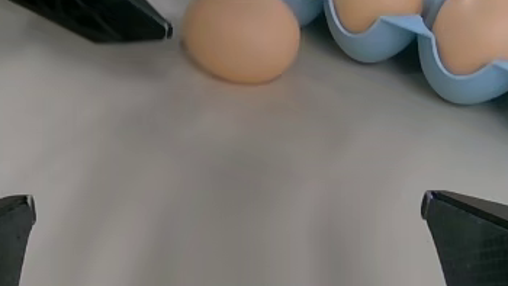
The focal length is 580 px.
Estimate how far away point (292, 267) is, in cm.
17.3
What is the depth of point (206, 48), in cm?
24.0
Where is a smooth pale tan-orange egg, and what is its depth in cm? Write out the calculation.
Pixel: (238, 28)
Edge pixels: (185, 15), (296, 52)
Apparent size = √((296 − 185)² + (52 − 15)²) = 117 px
True size ≈ 5.0 cm
Distance = focal length × true size / apparent size = 580 × 5.0 / 117 = 24.8 cm
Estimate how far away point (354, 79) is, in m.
0.259
